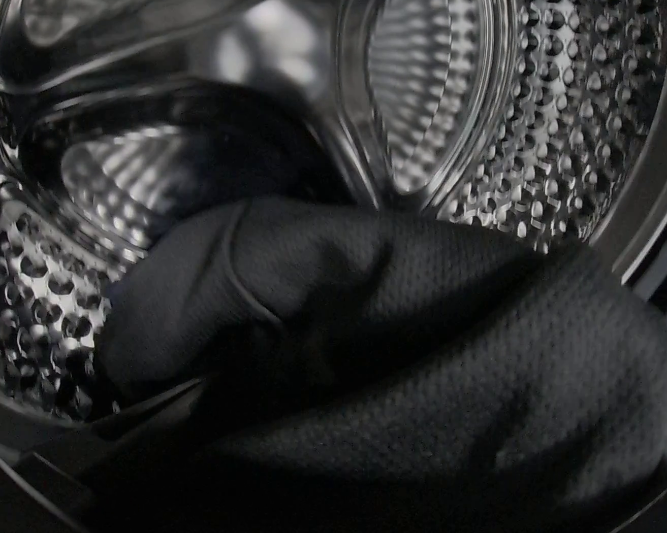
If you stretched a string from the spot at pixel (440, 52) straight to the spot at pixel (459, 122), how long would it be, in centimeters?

Straight-line distance, the spot at pixel (440, 52) to the spot at pixel (459, 122): 8.4cm.

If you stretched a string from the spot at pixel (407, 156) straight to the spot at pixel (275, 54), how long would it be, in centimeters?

Straight-line distance, the spot at pixel (407, 156) to the spot at pixel (275, 54): 17.4cm.

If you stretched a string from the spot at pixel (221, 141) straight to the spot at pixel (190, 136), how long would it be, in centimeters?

Straight-line distance, the spot at pixel (221, 141) to the spot at pixel (190, 136): 2.6cm.

